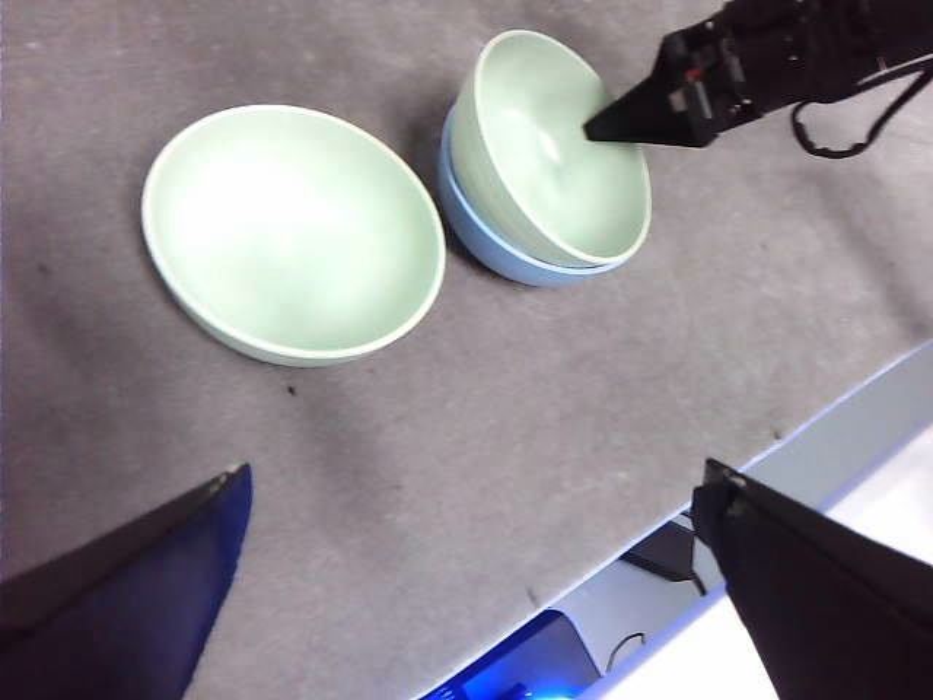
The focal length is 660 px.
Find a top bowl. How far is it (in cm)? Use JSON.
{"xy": [296, 236], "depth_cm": 36.2}
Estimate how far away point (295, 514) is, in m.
0.312
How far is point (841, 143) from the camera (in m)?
0.658
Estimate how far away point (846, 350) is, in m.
0.525
